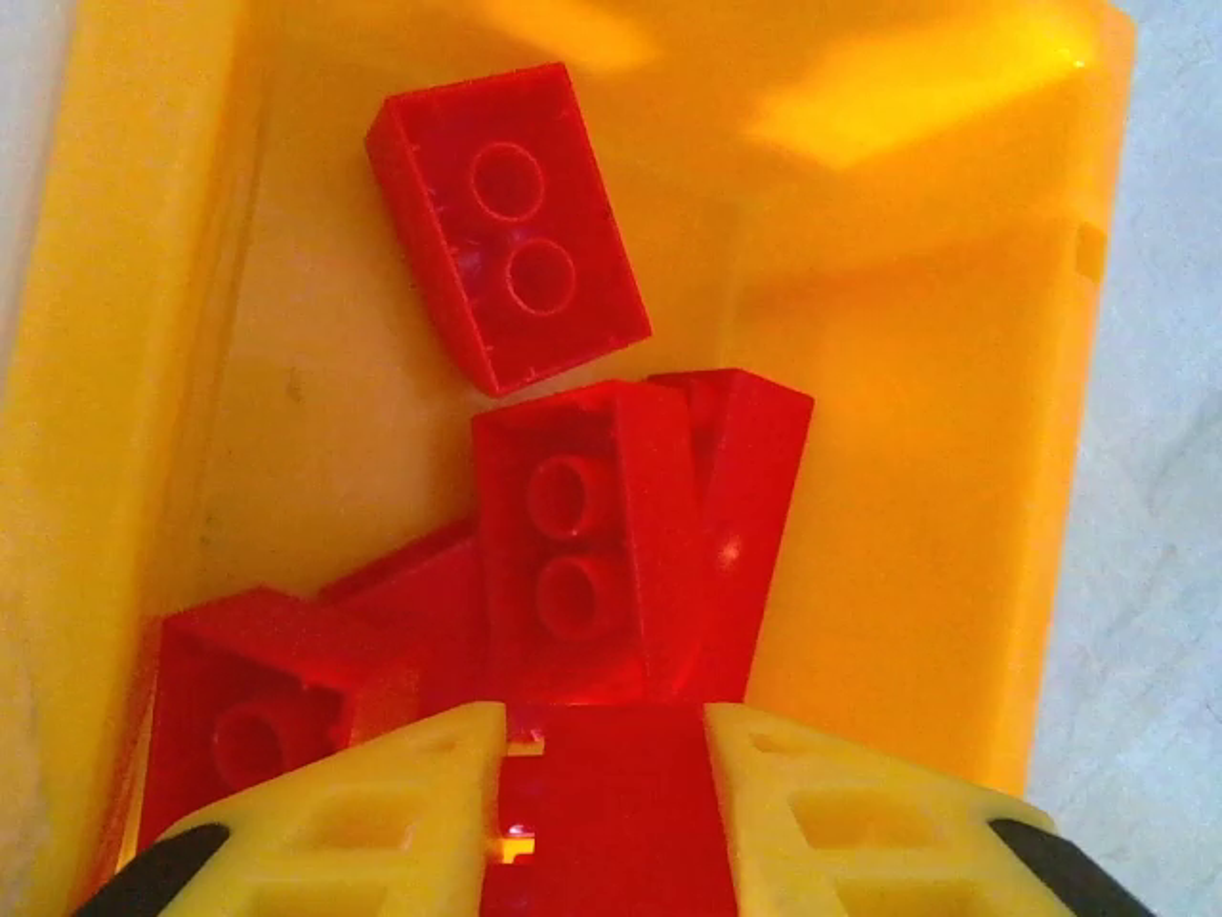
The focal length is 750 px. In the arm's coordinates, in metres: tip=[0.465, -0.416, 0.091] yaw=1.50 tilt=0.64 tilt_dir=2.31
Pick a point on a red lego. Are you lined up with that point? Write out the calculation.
Red lego: at (485, 170)
Where the gripper would land if lowered vertically: (606, 744)
Gap right in the picture ≈ -0.003 m
Gap up in the picture ≈ 0.083 m
Picture right, in the arm's axes = (cos(yaw), sin(yaw)) = (cos(1.50), sin(1.50)) = (0.071, 0.997)
Picture up, in the arm's axes = (-sin(yaw), cos(yaw)) = (-0.997, 0.071)
Move = gap right * picture right + gap up * picture up = -0.003 * (0.071, 0.997) + 0.083 * (-0.997, 0.071) = (-0.083, 0.003) m
New position = tip + move = (0.465, -0.416) + (-0.083, 0.003) = (0.382, -0.413) m
Length of the move = sqrt((-0.083)^2 + 0.003^2) = 0.083 m
Lined up (within 0.02 m)? 0.083 >= 0.02, so no
